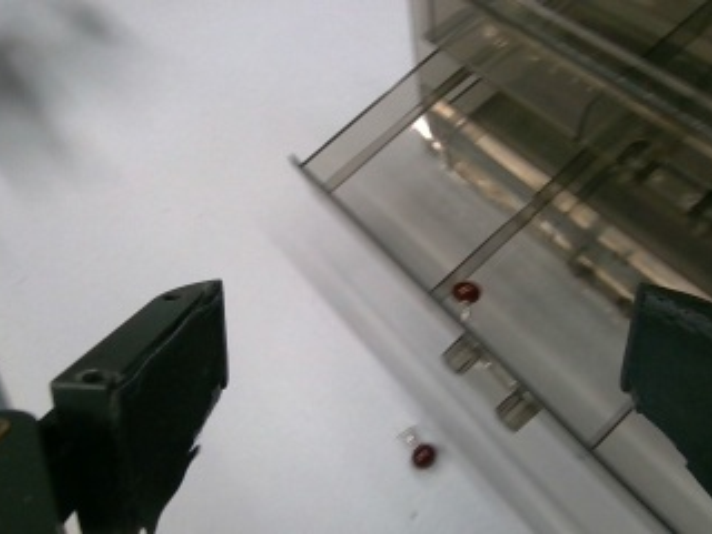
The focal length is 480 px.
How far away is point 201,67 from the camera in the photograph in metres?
0.32

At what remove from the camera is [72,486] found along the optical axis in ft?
0.21

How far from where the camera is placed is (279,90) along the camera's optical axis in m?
0.30

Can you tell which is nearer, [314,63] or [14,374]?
[14,374]

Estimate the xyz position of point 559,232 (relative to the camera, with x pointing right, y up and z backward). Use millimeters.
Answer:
(86, 15, -200)

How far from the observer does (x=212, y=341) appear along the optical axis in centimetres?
9.0

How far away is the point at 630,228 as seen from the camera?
162 millimetres

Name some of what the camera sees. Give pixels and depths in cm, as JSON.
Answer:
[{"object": "drawer", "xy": [526, 268], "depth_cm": 21.9}, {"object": "small red bead", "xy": [468, 292], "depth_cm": 17.6}]

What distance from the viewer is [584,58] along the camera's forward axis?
134 mm

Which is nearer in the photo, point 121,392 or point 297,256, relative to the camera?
point 121,392

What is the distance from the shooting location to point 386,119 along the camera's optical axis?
20.5cm

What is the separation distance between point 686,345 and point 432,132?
19.9 cm

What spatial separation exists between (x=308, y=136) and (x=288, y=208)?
47mm

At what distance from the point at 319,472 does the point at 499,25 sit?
0.599 ft

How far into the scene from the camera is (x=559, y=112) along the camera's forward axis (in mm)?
158

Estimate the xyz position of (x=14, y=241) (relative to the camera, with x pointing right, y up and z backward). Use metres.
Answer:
(-0.203, 0.015, -0.293)

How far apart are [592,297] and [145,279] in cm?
22.3

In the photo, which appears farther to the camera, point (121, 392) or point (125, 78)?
point (125, 78)
